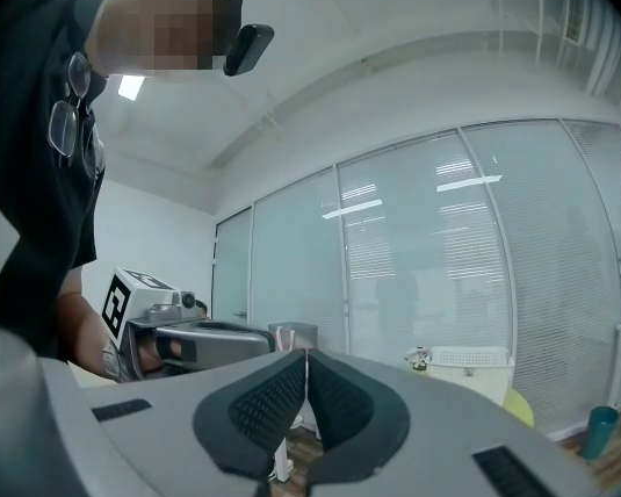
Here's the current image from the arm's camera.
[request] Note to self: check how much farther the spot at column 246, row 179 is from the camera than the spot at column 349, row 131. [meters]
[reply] Depth difference is 0.76 meters.
